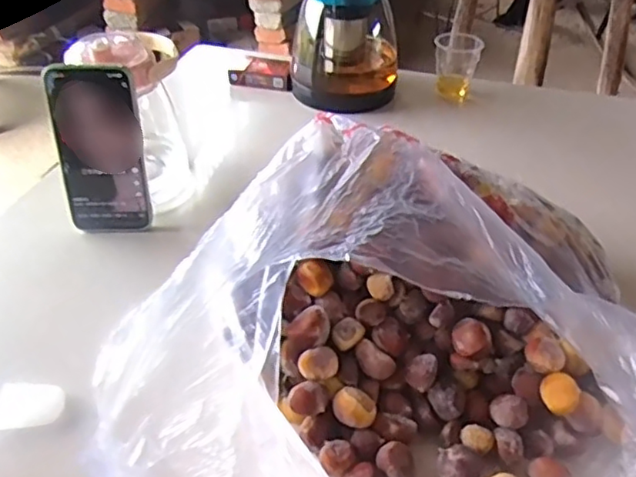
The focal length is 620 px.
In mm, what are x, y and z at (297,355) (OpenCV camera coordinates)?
(-14, 83, 438)

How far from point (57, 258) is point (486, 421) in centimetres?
41.6

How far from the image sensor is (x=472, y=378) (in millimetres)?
455

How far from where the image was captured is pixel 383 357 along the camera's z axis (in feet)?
1.432

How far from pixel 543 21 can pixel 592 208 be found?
83.4 cm

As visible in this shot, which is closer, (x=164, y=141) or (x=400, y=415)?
(x=400, y=415)

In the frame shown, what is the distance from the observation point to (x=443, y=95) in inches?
34.70

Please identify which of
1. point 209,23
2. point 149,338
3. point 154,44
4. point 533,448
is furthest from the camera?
point 209,23

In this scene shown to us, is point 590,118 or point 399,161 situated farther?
point 590,118

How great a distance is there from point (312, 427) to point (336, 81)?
562 mm

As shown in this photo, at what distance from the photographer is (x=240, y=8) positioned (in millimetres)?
2295

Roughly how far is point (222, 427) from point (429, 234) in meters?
0.169

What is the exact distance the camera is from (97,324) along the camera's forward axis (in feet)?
1.707

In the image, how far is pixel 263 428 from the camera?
41.1cm

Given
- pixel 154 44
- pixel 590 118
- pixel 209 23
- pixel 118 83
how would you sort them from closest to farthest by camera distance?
pixel 118 83
pixel 154 44
pixel 590 118
pixel 209 23

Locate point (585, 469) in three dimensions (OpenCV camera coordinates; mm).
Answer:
(180, 156, 417)

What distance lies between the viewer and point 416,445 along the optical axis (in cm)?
43.6

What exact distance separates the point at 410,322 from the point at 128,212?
314mm

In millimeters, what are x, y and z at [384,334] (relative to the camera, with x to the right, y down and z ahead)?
(48, 70, 449)

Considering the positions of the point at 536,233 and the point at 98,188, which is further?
the point at 98,188

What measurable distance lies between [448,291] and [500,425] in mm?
141

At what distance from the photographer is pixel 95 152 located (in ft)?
1.921

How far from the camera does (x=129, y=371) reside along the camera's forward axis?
315mm
